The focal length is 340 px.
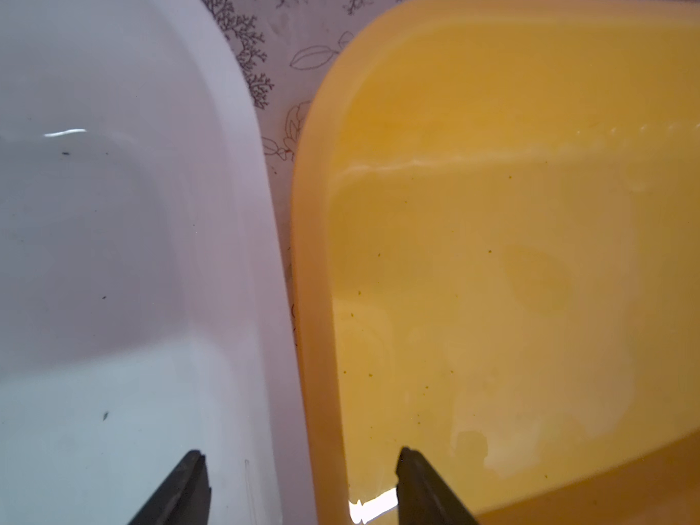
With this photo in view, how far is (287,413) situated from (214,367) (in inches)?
2.77

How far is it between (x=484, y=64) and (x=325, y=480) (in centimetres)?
12.0

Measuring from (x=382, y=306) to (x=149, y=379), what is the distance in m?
0.10

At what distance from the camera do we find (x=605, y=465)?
20.8cm

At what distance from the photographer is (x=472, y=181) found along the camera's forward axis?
170 millimetres

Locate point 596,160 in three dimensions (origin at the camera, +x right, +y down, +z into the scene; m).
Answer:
(0.127, -0.050, 0.197)

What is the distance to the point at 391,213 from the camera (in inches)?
6.10

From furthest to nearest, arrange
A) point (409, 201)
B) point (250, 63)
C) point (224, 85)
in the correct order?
point (409, 201) → point (250, 63) → point (224, 85)

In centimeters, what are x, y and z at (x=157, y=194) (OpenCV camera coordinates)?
(-7.2, -2.4, 12.0)

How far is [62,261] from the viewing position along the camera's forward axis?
109 millimetres

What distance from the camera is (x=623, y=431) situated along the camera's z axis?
0.21m

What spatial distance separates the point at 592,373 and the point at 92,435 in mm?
240

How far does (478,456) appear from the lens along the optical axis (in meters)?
0.18

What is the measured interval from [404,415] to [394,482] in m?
0.03

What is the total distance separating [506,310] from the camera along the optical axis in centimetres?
17.9

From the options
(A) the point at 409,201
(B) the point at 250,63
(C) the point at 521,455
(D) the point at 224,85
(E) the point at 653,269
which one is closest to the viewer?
(D) the point at 224,85

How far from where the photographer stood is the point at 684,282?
0.23 m

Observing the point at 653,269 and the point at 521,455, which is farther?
the point at 653,269

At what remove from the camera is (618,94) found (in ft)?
0.52

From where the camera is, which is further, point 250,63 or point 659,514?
point 659,514

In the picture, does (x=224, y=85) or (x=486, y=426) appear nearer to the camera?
(x=224, y=85)

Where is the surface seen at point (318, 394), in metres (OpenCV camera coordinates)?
(-0.007, 0.027, 0.075)

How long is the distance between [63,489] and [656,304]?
299mm
